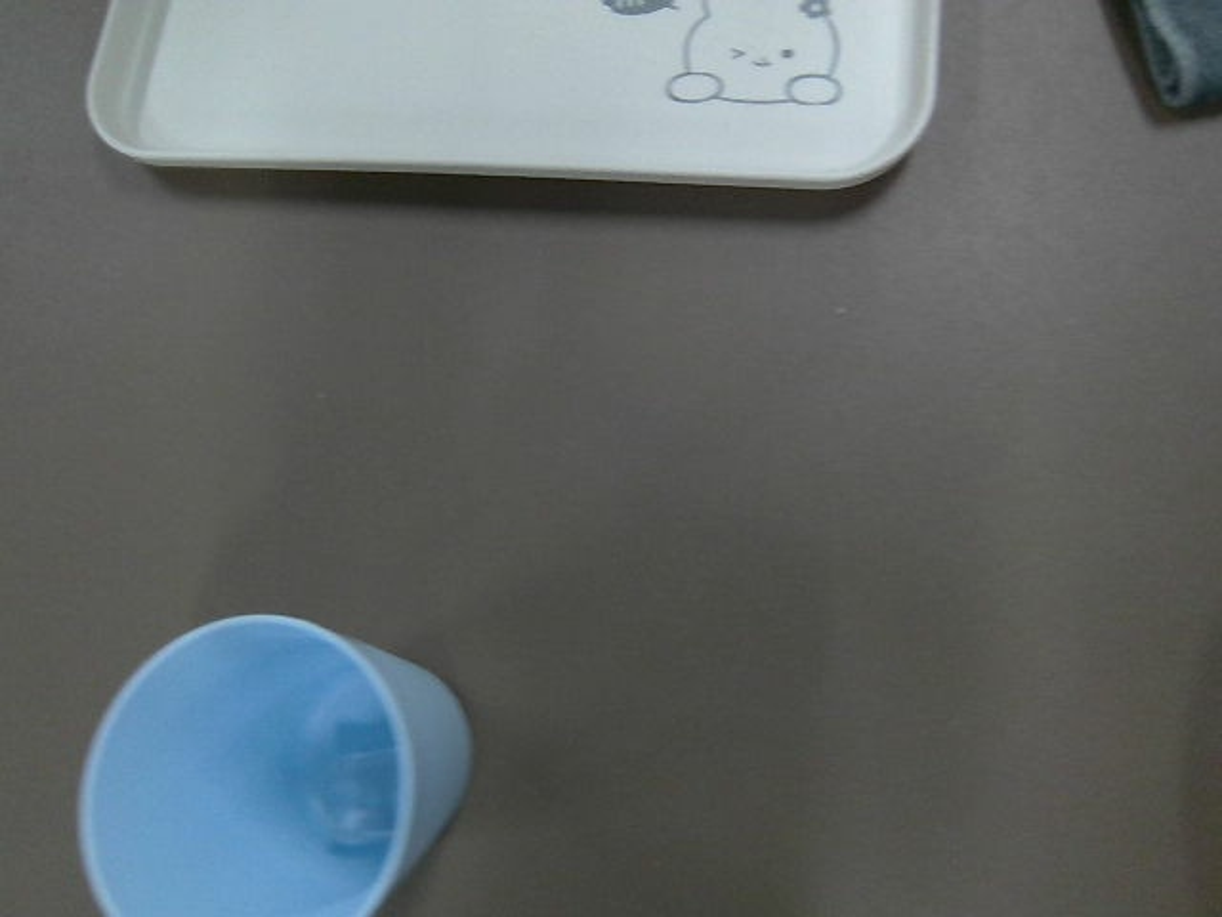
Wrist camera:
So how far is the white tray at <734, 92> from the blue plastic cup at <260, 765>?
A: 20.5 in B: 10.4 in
B: 10.4 in
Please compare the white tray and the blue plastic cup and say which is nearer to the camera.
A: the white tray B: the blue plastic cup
B: the blue plastic cup
